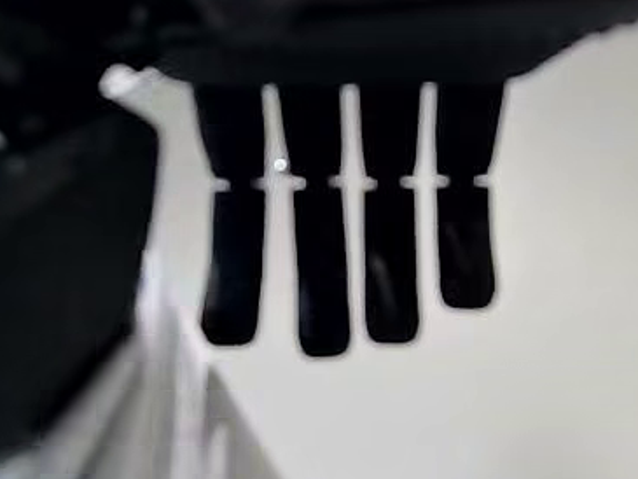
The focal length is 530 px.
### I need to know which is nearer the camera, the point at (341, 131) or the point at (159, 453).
The point at (159, 453), I think.

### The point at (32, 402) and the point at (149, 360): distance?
Just about 0.014 m.

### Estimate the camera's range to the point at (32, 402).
Somewhere near 0.071 m.

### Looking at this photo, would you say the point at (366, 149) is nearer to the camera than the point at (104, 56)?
No

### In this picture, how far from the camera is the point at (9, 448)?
Depth: 0.072 m.

